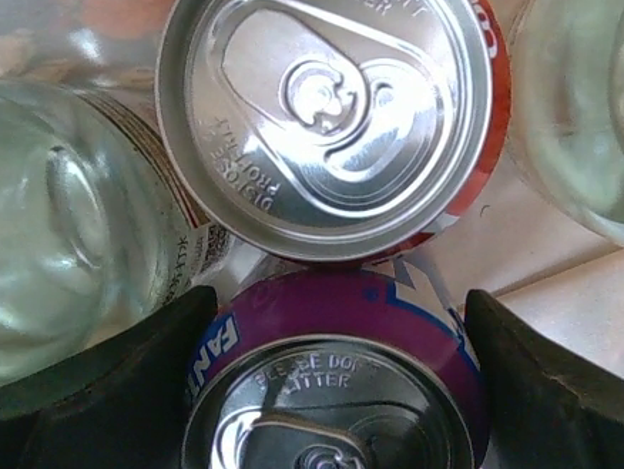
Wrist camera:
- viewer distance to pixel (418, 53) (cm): 8.4
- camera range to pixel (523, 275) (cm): 20.0
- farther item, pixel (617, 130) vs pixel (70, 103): pixel (70, 103)
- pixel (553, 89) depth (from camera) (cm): 8.6
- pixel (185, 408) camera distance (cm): 11.9
